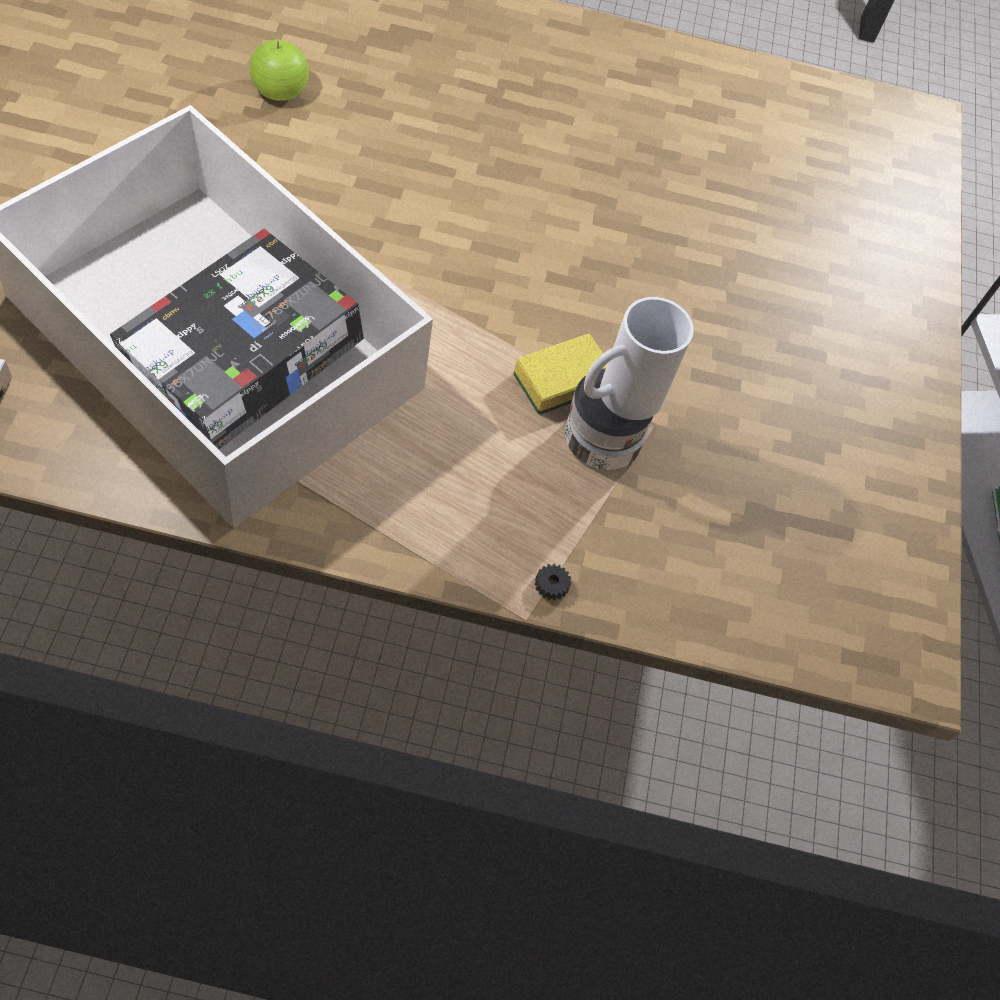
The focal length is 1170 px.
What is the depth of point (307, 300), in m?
1.183
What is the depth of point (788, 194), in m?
1.488
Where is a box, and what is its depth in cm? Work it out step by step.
Location: (241, 336)
Edge pixels: (162, 393), (320, 273)
Size in the image = sqrt((320 - 162)^2 + (393 - 273)^2) = 198 px
True size: about 20.4 cm
Depth = focal length * true size / size in the image = 1170 * 20.4 / 198 = 120.5 cm
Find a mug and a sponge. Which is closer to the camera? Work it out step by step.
Mug: pixel (640, 366), depth: about 111.8 cm
Sponge: pixel (556, 372), depth: about 126.2 cm
Compare the depths: 111.8 < 126.2
Closer: mug
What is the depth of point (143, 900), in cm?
107.8
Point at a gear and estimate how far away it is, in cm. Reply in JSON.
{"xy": [552, 588], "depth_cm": 115.0}
